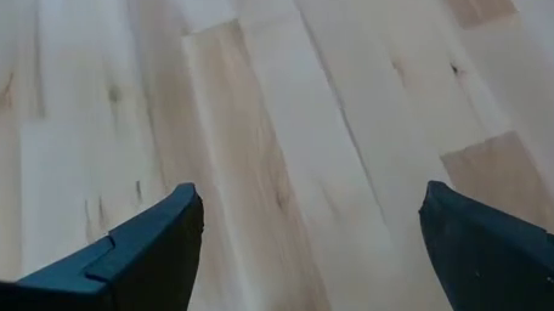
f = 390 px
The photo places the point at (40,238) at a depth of 9.8 inches.
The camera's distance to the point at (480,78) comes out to 9.6 inches.
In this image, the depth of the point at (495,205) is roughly 8.6 inches.
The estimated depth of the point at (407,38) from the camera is 10.2 inches.
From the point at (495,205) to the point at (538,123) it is 2.3 inches.
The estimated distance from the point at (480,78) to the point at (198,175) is 7.4 inches.
